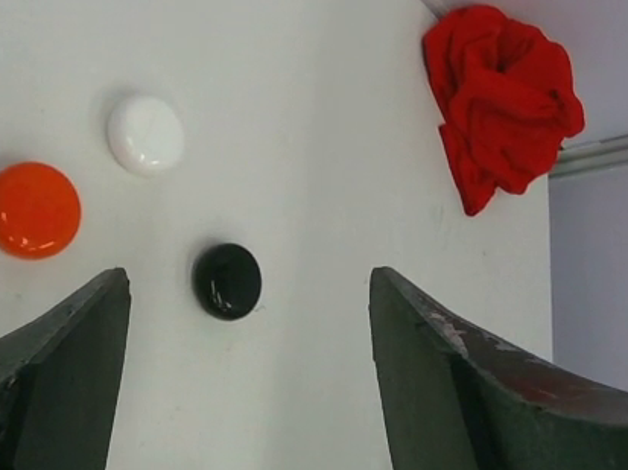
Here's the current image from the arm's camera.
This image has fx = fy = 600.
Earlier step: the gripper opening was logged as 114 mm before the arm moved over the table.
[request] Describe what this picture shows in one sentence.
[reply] Two dark gripper fingers reach over a pale surface holding three round, glossy pieces in white, orange-red and black, with a crumpled red cloth near the surface's edge.
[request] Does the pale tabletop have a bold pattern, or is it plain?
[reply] It is plain
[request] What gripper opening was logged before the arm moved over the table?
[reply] 114 mm
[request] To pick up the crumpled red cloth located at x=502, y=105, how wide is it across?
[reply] ~13.3 cm
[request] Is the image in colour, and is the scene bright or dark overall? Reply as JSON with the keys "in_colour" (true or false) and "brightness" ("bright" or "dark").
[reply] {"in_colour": true, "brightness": "bright"}
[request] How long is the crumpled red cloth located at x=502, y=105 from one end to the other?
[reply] ~20.3 cm
